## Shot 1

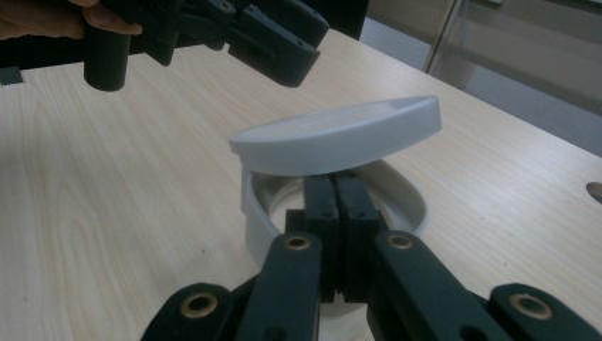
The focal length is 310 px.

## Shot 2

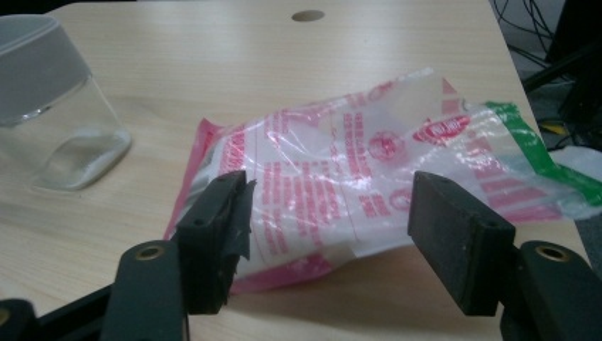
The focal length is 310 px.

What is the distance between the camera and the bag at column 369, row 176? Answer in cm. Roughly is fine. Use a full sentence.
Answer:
In this image, the depth of the bag at column 369, row 176 is roughly 16 centimetres.
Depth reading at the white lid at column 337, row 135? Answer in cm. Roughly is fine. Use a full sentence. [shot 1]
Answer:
Along the camera's viewing axis, the white lid at column 337, row 135 is 10 centimetres out.
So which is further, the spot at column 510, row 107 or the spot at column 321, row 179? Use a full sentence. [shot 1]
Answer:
As for the spot at column 510, row 107 and the spot at column 321, row 179, the farther away is the spot at column 510, row 107.
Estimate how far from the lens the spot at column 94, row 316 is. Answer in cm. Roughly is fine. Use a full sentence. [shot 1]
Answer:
Measured from the camera, the spot at column 94, row 316 is 19 centimetres away.
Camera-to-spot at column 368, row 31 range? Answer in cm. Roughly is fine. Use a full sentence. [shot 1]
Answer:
Relative to the camera, the spot at column 368, row 31 sits at a depth of 219 centimetres.
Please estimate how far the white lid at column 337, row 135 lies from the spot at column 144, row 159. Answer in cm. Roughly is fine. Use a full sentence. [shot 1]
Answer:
The straight-line distance between the white lid at column 337, row 135 and the spot at column 144, row 159 is 25 centimetres.
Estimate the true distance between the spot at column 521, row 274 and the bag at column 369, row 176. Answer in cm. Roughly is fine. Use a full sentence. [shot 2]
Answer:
The distance from the spot at column 521, row 274 to the bag at column 369, row 176 is 10 centimetres.
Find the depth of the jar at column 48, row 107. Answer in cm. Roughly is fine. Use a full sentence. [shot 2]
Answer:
The distance between the lens and the jar at column 48, row 107 is 20 centimetres.
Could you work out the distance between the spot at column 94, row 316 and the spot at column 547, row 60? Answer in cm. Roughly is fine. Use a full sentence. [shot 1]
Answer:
The spot at column 94, row 316 and the spot at column 547, row 60 sit about 179 centimetres from each other.
